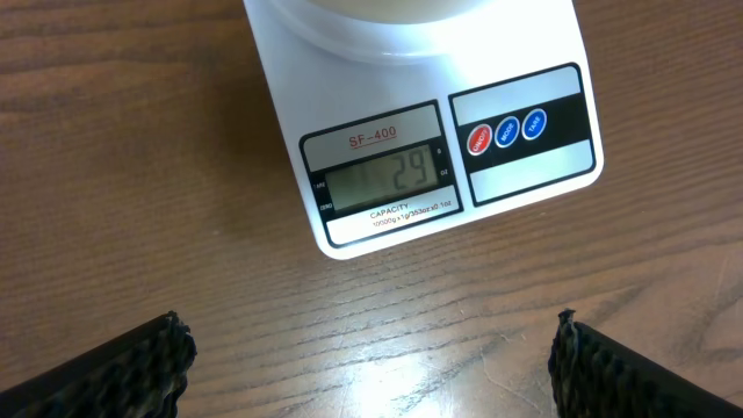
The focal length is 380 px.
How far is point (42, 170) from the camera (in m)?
0.180
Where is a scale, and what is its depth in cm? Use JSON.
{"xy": [437, 112], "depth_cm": 17.6}
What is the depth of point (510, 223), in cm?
20.1
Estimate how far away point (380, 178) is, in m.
0.177
